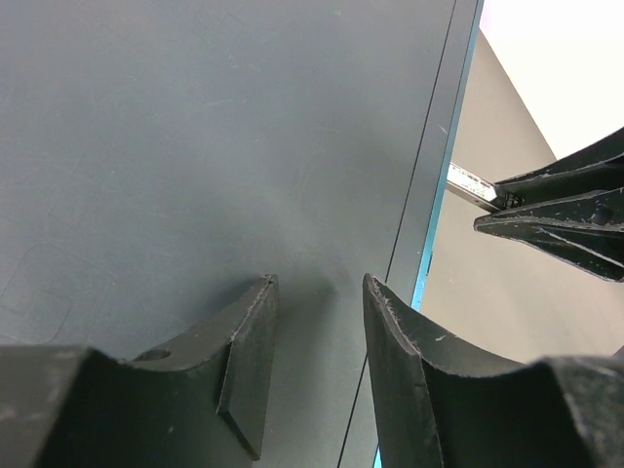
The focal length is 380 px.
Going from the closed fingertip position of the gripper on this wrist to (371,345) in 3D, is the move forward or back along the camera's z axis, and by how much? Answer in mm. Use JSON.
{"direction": "back", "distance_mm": 26}

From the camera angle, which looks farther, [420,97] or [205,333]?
[420,97]

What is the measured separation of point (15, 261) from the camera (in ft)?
0.408

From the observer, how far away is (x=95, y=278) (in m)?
0.132

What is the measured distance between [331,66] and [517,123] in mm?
627

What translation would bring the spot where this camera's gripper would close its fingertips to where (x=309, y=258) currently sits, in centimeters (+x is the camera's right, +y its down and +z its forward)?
(-0.4, -0.9, 1.4)

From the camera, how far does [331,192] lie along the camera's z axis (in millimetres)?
173

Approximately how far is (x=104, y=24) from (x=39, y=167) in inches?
2.54

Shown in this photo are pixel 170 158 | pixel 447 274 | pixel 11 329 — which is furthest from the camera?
pixel 447 274

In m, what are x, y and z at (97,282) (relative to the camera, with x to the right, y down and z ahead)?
(-0.077, 0.017, 0.132)

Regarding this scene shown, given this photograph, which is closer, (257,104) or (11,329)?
(11,329)

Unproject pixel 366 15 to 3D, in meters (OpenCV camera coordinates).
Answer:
(0.027, -0.119, 0.204)

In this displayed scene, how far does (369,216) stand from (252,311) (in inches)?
3.54

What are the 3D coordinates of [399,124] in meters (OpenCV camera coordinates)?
(0.042, -0.057, 0.196)

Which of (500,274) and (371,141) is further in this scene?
(500,274)

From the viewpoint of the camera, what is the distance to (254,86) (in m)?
0.170

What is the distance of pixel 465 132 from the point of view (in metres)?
0.638

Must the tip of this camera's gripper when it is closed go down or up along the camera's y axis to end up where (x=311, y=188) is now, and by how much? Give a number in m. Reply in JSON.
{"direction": "up", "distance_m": 0.040}

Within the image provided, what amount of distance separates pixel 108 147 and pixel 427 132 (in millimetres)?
151

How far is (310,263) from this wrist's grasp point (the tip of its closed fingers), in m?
0.016

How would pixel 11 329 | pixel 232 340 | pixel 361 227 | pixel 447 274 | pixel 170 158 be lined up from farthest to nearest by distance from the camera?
pixel 447 274 > pixel 361 227 > pixel 170 158 > pixel 11 329 > pixel 232 340

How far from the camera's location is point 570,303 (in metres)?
0.620

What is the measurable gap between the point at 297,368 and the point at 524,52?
817 millimetres

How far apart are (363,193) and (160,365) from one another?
131 mm

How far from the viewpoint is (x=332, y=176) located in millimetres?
175

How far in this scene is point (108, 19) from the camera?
152 millimetres

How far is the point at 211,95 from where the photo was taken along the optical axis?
0.162m
